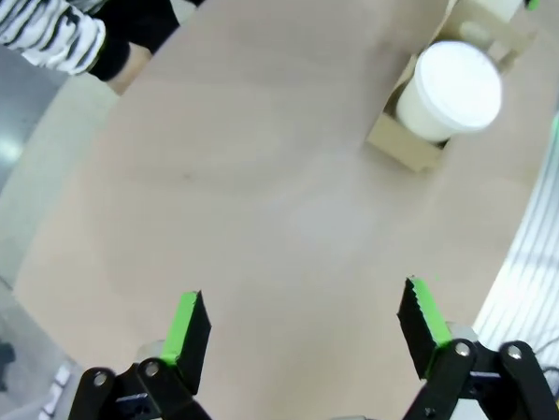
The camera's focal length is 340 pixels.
Measured from the camera, the closer of point (556, 313) and the carrier at (398, 143) is the carrier at (398, 143).
Measured from the camera, the closer of point (161, 112) and point (32, 149) is point (161, 112).
The picture puts point (76, 209) at a depth of four hundred forty-five millimetres.
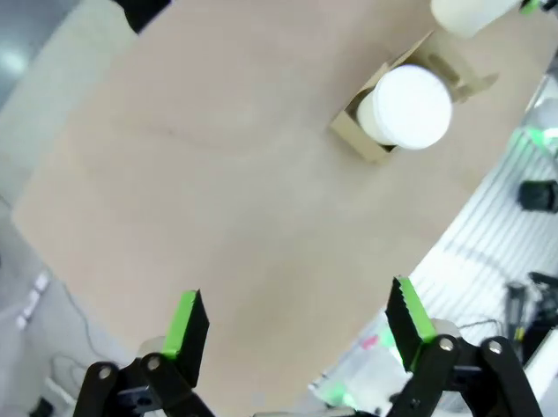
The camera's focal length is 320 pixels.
Measured from the camera, the closer of the short cup at (405, 107) and the carrier at (354, 135) is the short cup.
Measured from the camera, the closer of point (494, 211) and point (19, 278) is point (494, 211).
The picture puts point (358, 219) at a depth of four hundred eighty-four millimetres.
